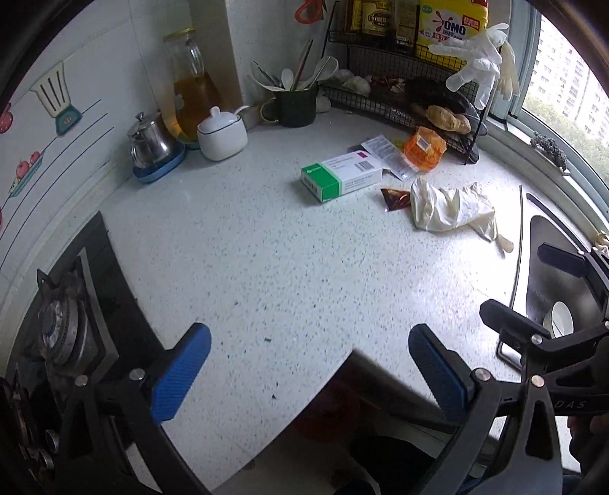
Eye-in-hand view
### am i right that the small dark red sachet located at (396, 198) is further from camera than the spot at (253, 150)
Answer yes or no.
no

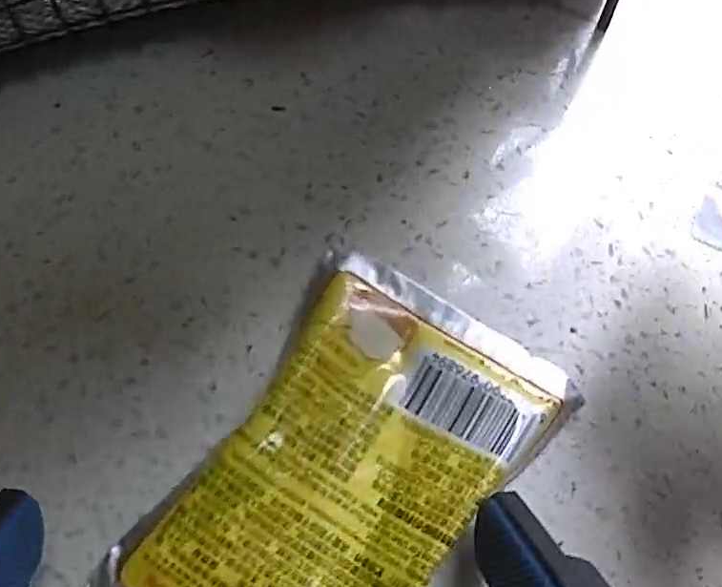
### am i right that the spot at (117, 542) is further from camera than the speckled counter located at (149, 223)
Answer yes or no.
no

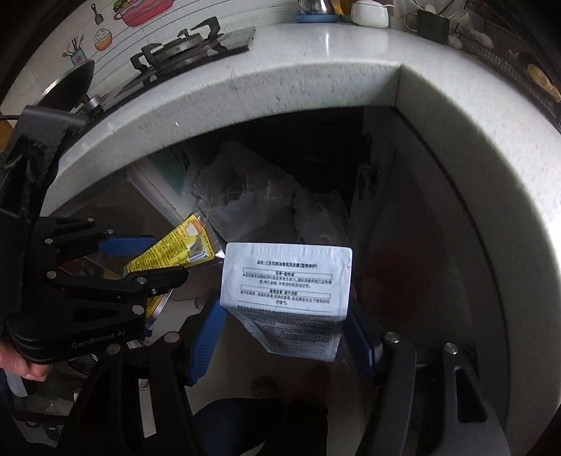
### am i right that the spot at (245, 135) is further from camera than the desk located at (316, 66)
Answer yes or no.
yes

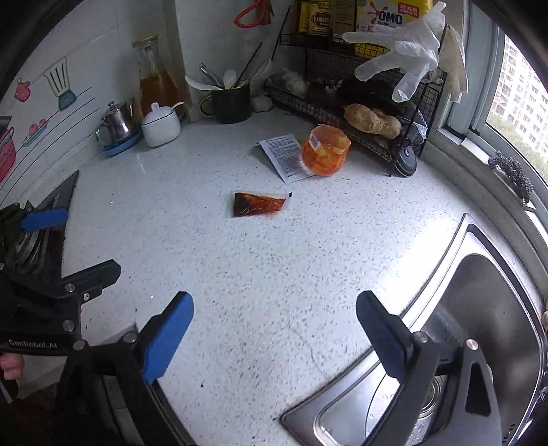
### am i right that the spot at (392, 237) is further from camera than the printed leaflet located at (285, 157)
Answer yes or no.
no

